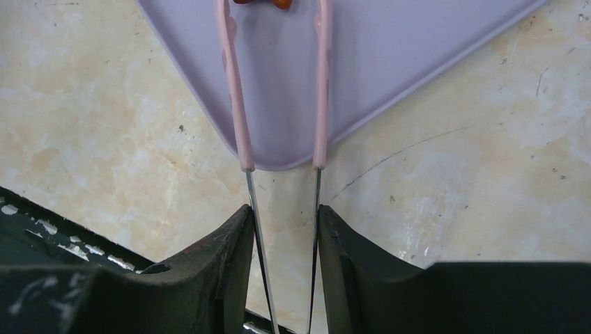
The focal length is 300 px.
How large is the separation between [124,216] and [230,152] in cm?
8.3

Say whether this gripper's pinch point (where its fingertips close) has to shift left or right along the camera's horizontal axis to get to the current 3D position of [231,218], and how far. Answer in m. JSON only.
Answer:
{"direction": "left", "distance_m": 0.022}

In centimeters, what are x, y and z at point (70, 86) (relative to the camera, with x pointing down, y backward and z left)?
(-5.6, -20.1, 15.2)

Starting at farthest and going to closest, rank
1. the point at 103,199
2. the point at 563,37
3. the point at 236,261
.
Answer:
1. the point at 103,199
2. the point at 563,37
3. the point at 236,261

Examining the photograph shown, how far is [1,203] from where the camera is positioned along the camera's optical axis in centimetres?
20.6

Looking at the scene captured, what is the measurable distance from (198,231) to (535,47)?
0.711 feet

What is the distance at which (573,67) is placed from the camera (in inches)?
6.15

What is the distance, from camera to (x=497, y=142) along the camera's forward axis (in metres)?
0.16

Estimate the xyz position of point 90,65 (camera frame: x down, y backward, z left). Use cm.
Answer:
(-6.9, -19.9, 13.7)

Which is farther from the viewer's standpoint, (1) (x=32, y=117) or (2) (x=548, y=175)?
(1) (x=32, y=117)

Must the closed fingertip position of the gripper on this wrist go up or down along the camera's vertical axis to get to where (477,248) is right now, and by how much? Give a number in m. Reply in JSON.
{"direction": "down", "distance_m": 0.023}

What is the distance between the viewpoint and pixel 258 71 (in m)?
0.18

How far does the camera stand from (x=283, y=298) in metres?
0.18

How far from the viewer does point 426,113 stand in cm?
16.7

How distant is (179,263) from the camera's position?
78mm

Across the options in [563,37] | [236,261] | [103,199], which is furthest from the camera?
[103,199]

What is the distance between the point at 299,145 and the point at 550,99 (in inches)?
5.36

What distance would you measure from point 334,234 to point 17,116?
0.24m

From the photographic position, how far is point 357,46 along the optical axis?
0.563ft

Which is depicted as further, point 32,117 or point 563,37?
point 32,117

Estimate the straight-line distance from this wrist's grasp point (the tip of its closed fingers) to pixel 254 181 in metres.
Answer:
0.04

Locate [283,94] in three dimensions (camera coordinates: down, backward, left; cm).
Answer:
(-4.4, -17.8, 0.7)

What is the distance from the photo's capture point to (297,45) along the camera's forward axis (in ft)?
0.58

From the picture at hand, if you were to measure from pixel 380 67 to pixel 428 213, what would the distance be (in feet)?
0.28

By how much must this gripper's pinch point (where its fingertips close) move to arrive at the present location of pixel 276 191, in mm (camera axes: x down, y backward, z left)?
(-7, -30, 8)

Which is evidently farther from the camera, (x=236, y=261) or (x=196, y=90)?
(x=196, y=90)

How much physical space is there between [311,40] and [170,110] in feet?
0.32
